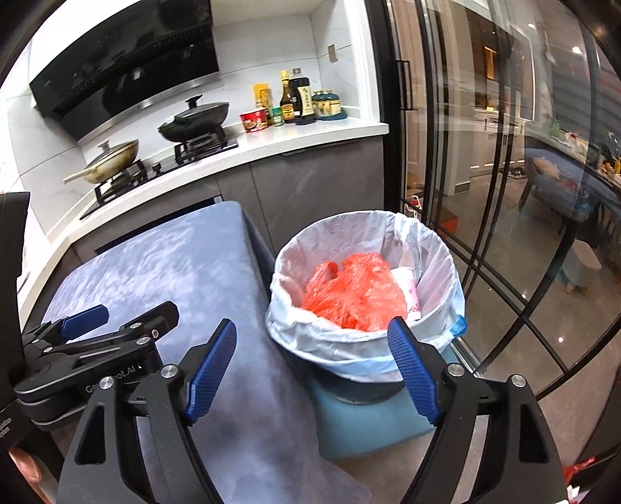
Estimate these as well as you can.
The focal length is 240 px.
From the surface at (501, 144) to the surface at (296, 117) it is 79.7cm.
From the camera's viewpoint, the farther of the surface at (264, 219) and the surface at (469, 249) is the surface at (264, 219).
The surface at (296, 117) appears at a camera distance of 89.9cm.
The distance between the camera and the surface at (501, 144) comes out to 41.7cm.
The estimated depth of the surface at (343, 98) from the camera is 94.4cm.
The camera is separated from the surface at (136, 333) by 9.5cm.
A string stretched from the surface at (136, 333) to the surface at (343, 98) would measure 119.3cm.
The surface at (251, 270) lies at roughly 35.3cm from the camera.
